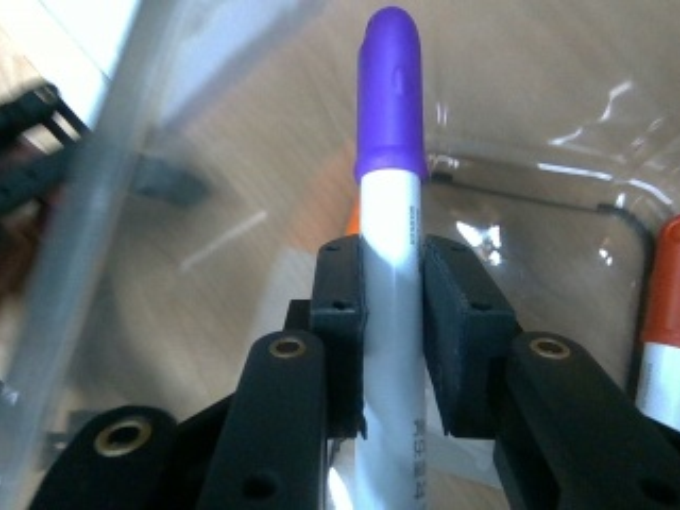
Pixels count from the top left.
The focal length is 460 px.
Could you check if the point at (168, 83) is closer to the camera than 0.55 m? Yes.
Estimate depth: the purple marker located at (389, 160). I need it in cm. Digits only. 10.9
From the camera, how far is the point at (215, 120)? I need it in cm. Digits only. 21.9
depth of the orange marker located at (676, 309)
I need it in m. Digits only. 0.150
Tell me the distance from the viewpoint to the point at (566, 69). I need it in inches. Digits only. 7.5
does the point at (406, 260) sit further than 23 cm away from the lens No.
